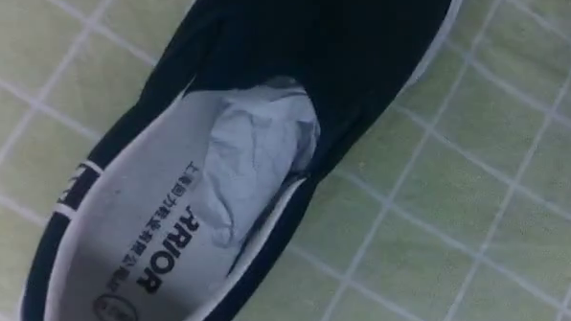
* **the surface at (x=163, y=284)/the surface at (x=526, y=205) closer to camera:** the surface at (x=163, y=284)
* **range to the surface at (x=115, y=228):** 333 millimetres
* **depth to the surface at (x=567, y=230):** 390 millimetres
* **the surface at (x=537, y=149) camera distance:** 396 millimetres
